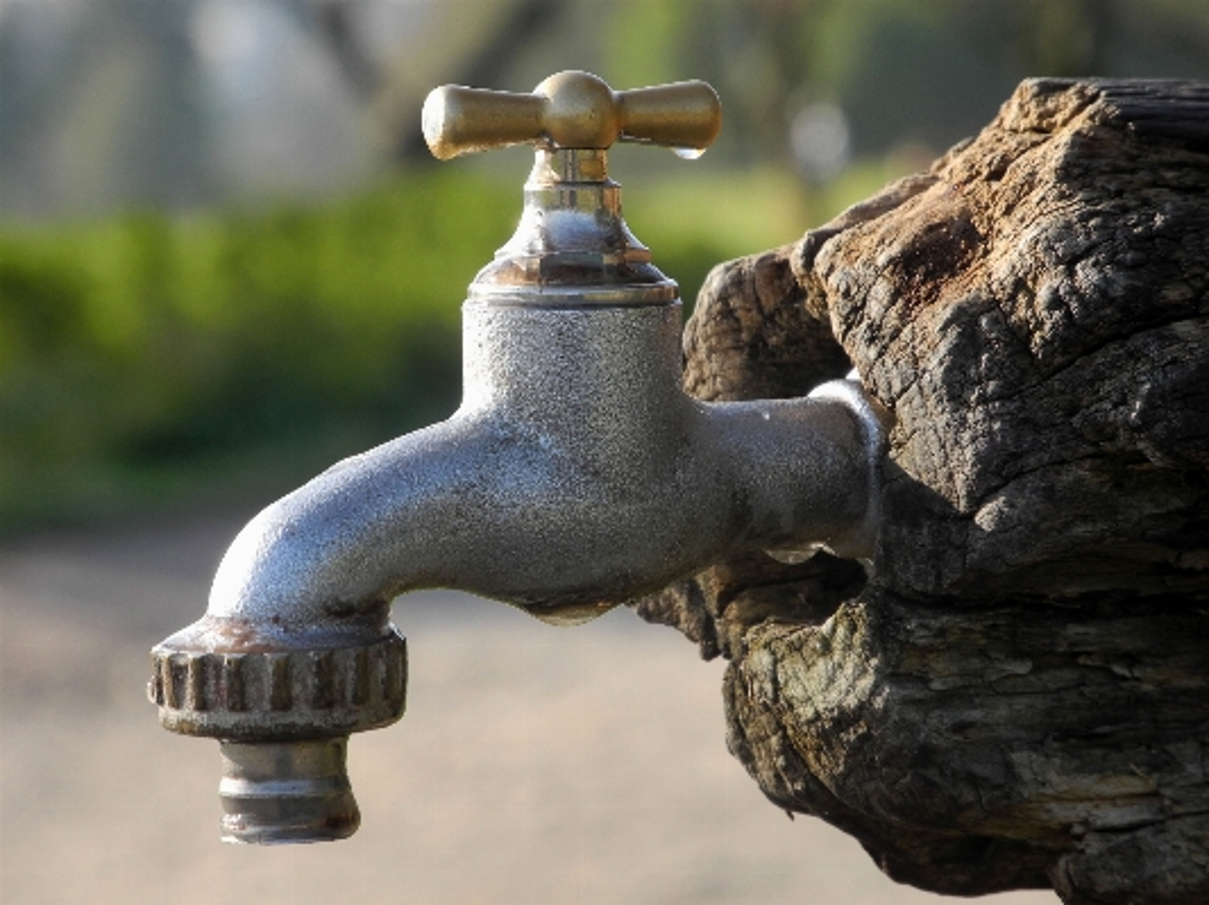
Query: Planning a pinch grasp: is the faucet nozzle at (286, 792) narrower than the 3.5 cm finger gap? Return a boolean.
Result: true
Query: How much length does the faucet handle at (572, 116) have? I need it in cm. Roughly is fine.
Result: The actual length of the faucet handle at (572, 116) is close to 4 cm.
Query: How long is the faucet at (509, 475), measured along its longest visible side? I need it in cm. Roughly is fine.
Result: The maximum extent of the faucet at (509, 475) is roughly 11 cm.
